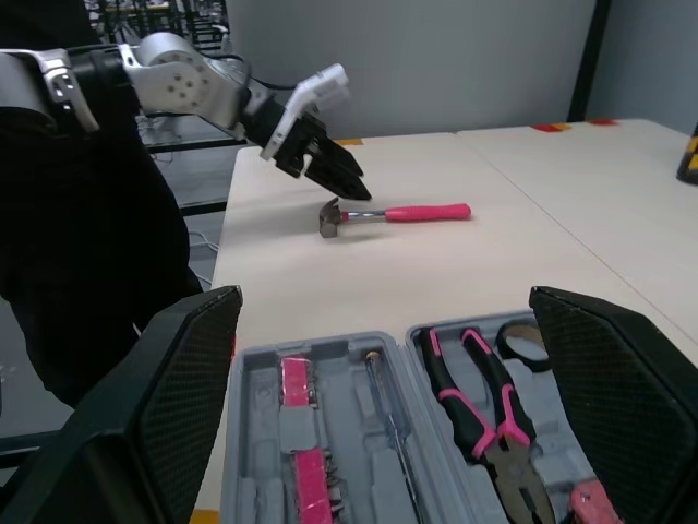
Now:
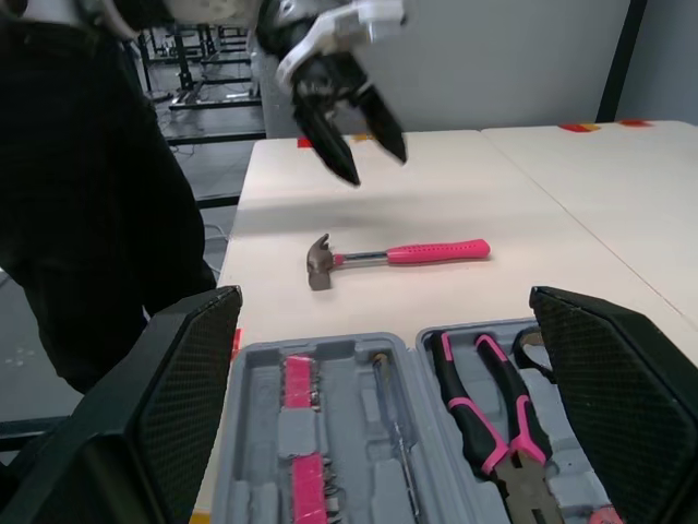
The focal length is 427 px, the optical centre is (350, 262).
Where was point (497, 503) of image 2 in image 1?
[488, 485]
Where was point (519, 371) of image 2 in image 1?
[503, 362]
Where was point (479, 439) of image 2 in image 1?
[468, 426]
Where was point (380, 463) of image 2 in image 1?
[377, 454]
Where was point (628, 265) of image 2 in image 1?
[601, 259]
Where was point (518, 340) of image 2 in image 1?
[501, 332]
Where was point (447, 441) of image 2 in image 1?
[439, 431]
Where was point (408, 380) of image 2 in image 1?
[400, 375]
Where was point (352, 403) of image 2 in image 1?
[348, 399]
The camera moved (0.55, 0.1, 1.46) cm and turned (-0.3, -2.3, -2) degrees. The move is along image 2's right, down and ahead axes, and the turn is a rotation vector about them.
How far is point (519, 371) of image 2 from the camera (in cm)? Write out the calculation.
Match in image 1: (503, 362)
Lens distortion: small
Corrected for the turn = (503, 362) rotated by (0.3, 2.3, 2) degrees = (519, 367)
Parallax in y = 367 - 371 = -4 px, too small to triangulate
Depth by eye: about 28.1 cm
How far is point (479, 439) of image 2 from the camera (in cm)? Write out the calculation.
Match in image 1: (468, 426)
Lens distortion: small
Corrected for the turn = (468, 426) rotated by (0.3, 2.3, 2) degrees = (481, 430)
Parallax in y = 430 - 439 = -9 px, too small to triangulate
Depth by eye: about 23.4 cm
